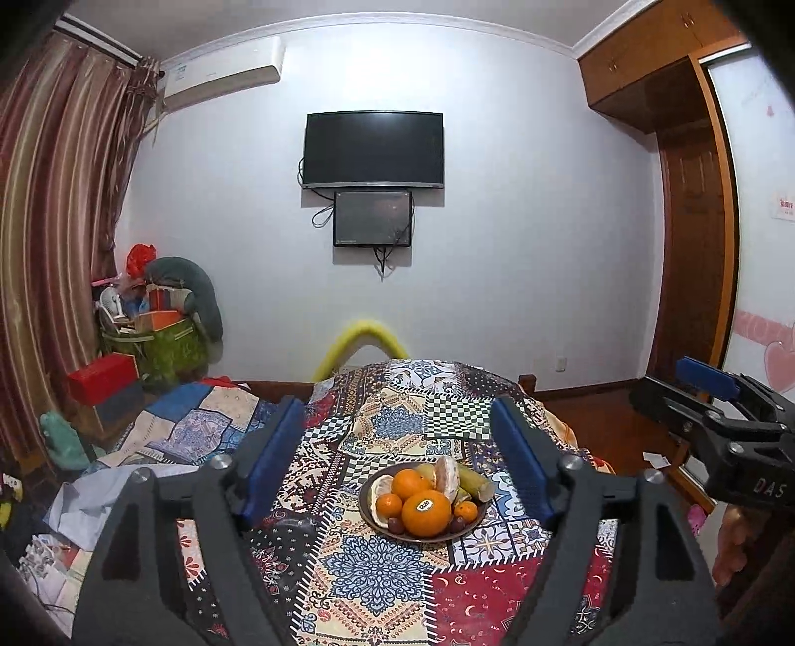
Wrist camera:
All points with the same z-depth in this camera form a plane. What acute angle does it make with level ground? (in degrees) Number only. 78
